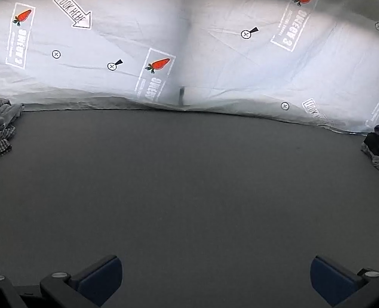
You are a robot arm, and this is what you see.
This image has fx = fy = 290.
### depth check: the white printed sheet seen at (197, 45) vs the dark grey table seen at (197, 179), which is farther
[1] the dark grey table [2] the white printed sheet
2

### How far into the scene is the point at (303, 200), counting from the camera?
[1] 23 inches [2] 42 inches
1

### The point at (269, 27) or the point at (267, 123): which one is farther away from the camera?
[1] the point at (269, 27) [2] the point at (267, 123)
2

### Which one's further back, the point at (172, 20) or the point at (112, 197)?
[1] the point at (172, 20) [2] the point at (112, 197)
1

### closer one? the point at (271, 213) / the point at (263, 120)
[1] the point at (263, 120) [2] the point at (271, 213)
2

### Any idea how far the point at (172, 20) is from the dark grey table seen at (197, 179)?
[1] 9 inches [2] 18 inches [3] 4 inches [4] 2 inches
2

